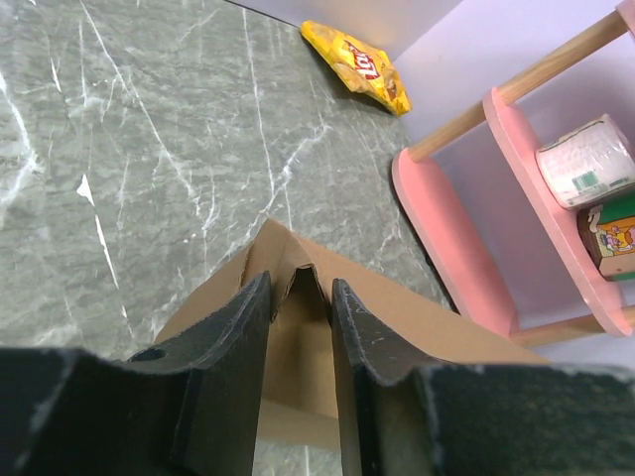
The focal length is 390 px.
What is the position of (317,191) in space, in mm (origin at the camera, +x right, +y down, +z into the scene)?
(1, -64, 509)

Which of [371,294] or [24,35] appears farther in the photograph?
[24,35]

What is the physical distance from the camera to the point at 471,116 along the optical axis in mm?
574

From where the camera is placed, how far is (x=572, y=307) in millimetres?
658

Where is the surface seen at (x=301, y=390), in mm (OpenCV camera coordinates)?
(-7, 65, 169)

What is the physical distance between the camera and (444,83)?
0.749 meters

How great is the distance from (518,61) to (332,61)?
331 millimetres

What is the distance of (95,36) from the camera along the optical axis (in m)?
0.377

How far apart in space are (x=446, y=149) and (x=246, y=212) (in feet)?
1.593

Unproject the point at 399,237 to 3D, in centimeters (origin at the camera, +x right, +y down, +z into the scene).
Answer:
(12.8, -0.5, 59.9)

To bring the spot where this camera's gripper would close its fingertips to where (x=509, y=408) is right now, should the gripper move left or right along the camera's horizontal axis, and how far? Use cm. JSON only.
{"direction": "right", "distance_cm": 2.2}

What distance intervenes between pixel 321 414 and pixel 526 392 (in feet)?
0.512

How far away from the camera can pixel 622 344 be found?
2.067ft

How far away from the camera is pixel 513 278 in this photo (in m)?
0.710

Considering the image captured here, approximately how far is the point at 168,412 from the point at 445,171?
76.9 cm

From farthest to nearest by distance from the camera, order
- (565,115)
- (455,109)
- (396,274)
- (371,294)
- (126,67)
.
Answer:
(455,109)
(565,115)
(396,274)
(126,67)
(371,294)

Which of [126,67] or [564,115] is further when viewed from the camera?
[564,115]

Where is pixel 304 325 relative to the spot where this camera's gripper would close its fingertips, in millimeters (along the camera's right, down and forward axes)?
(0, 22, 30)

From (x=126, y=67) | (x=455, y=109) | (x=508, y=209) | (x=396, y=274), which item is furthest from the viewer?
(x=455, y=109)

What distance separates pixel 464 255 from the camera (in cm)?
65.9

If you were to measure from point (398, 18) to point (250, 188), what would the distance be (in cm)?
51.1

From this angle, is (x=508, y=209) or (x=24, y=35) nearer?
(x=24, y=35)

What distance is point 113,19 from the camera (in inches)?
15.68

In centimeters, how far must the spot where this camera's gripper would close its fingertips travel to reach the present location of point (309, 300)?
3.3

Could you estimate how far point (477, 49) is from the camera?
70.3cm

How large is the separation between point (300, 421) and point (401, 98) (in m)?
0.683

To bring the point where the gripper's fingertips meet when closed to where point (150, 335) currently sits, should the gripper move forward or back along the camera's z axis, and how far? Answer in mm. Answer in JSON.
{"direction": "forward", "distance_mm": 155}
